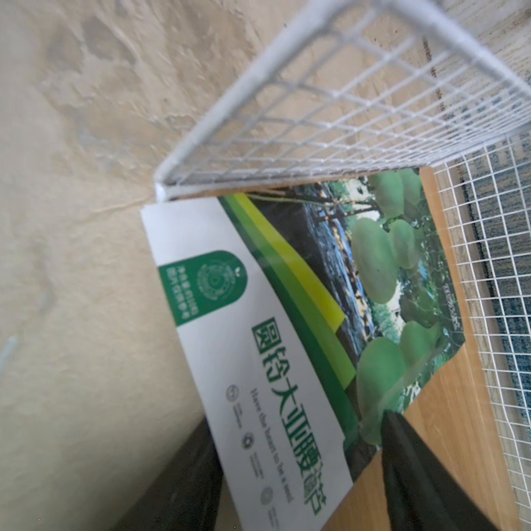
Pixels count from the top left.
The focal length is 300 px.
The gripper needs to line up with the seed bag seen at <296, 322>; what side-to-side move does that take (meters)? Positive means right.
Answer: -0.003
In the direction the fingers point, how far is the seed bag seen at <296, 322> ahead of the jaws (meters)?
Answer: 0.025
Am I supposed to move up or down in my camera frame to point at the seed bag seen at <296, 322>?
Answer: up
